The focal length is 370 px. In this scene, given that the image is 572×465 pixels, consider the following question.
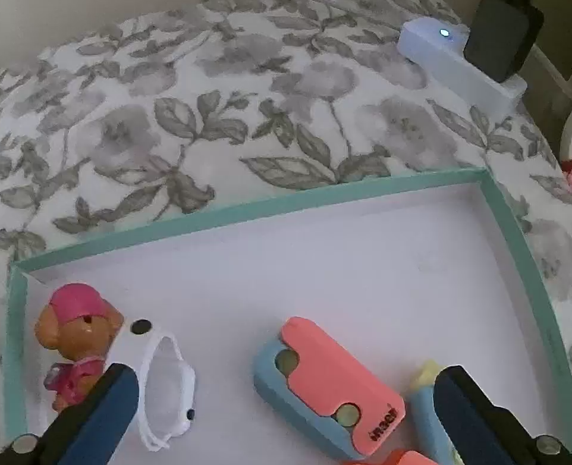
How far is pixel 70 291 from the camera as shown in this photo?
0.158 m

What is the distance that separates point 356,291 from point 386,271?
20mm

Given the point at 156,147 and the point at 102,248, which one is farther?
the point at 156,147

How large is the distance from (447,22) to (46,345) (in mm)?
448

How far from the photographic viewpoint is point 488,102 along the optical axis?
249mm

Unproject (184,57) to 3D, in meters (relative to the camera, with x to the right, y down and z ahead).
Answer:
(-0.091, -0.159, 0.297)

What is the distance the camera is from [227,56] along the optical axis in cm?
29.3

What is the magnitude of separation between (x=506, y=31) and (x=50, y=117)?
381mm

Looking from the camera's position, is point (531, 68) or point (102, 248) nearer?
point (102, 248)

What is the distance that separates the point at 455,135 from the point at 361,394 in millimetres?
197

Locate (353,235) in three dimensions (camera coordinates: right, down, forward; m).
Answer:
(0.038, 0.001, 0.204)

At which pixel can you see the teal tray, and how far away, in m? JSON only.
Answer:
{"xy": [539, 292], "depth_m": 0.160}

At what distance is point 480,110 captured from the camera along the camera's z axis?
258mm

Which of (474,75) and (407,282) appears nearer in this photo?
(407,282)

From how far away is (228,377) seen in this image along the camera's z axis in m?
0.170

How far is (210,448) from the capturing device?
6.01 inches

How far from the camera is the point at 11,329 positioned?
0.158 metres

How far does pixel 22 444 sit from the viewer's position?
56mm
